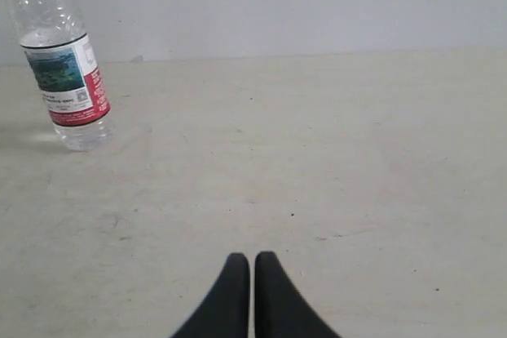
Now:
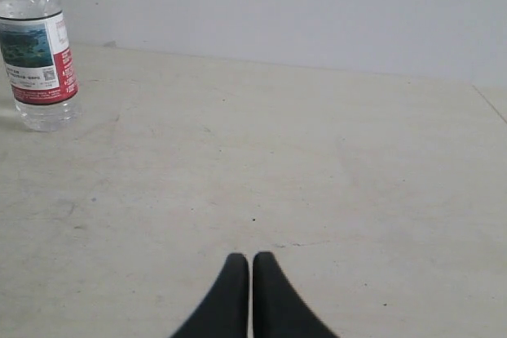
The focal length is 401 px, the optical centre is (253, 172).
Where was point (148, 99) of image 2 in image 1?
[178, 107]
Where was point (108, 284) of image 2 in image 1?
[156, 291]
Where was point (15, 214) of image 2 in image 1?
[64, 231]
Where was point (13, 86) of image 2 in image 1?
[50, 111]
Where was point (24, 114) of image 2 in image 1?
[64, 136]
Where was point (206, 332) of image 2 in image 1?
on the gripper
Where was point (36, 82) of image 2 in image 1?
[71, 105]
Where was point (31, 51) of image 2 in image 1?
[63, 76]
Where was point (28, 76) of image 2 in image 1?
[62, 100]
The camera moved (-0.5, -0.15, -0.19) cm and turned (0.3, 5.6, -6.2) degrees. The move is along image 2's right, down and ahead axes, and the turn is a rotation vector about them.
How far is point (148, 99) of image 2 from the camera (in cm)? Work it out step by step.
Match in image 1: (178, 107)
Lens distortion: small
Without the rotation = (178, 107) rotated by (-0.3, -5.6, 6.2) degrees = (144, 98)
Parallax in x = 144 - 148 = -4 px, too small to triangulate
Depth ≈ 53.4 cm
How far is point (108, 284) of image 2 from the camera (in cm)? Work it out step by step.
Match in image 1: (156, 291)
Lens distortion: small
Without the rotation = (156, 291) rotated by (-0.3, -5.6, 6.2) degrees = (100, 283)
Parallax in x = 100 - 108 = -8 px, too small to triangulate
Depth ≈ 30.4 cm
